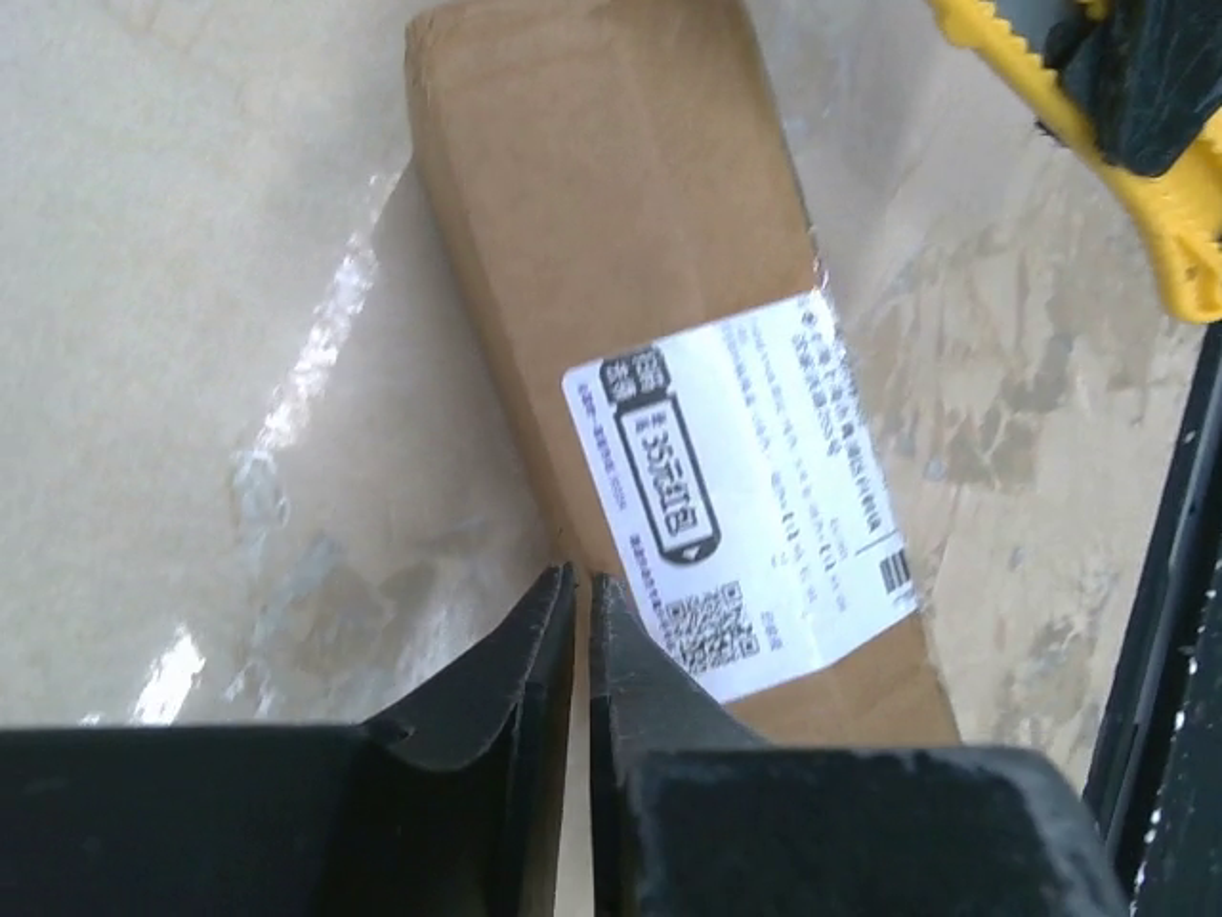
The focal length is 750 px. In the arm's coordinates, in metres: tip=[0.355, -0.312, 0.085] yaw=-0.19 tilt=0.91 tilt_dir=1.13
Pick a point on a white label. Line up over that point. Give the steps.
White label: at (722, 430)
Spot straight below the gripper: (515, 555)
Offset right in the image ≈ 0.027 m
Offset up in the image ≈ 0.032 m
Image right, in the arm's axes = (cos(yaw), sin(yaw)) = (cos(-0.19), sin(-0.19)) = (0.982, -0.189)
Image up, in the arm's axes = (-sin(yaw), cos(yaw)) = (0.189, 0.982)
Move = offset right × image right + offset up × image up = 0.027 × (0.982, -0.189) + 0.032 × (0.189, 0.982) = (0.033, 0.026) m
Target = tip + move = (0.355, -0.312) + (0.033, 0.026) = (0.388, -0.286) m
Length of the move = √(0.033² + 0.026²) = 0.042 m
Lined up already (within 0.02 m)? 0.042 ≥ 0.02, so no
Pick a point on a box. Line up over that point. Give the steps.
Box: at (604, 167)
Spot straight below the gripper: (515, 555)
Offset right in the image ≈ 0.003 m
Offset up in the image ≈ 0.084 m
Image right, in the arm's axes = (cos(yaw), sin(yaw)) = (cos(-0.19), sin(-0.19)) = (0.982, -0.189)
Image up, in the arm's axes = (-sin(yaw), cos(yaw)) = (0.189, 0.982)
Move = offset right × image right + offset up × image up = 0.003 × (0.982, -0.189) + 0.084 × (0.189, 0.982) = (0.019, 0.082) m
Target = tip + move = (0.355, -0.312) + (0.019, 0.082) = (0.374, -0.230) m
Length of the move = √(0.019² + 0.082²) = 0.084 m
Lined up already (within 0.02 m)? 0.084 ≥ 0.02, so no
